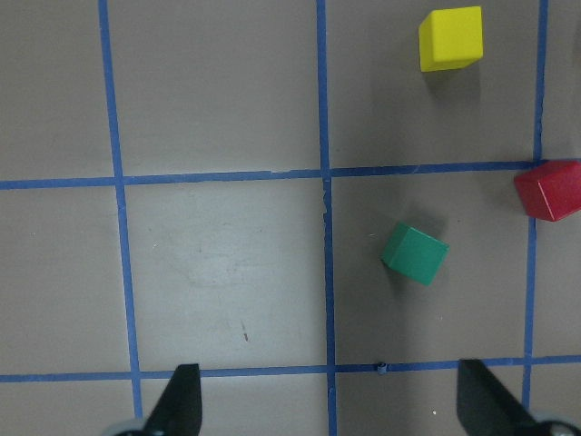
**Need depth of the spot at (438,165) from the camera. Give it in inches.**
The spot at (438,165) sits about 18.9in away.

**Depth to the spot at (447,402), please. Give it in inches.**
That's 20.5in.

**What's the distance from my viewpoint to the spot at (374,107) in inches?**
About 18.6in from the camera.

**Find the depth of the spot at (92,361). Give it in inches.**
Looks like 20.2in.

